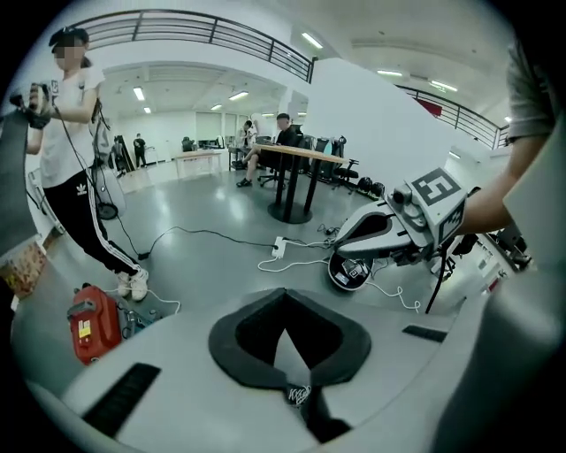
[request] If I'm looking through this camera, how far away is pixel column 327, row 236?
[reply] 136.4 centimetres
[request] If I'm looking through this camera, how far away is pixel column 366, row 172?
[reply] 294.8 centimetres
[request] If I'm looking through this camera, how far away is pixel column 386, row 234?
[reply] 15.5 centimetres
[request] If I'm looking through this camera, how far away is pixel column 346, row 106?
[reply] 263.5 centimetres
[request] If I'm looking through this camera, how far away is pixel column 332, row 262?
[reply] 94.7 centimetres
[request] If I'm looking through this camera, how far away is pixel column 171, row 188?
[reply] 198.7 centimetres
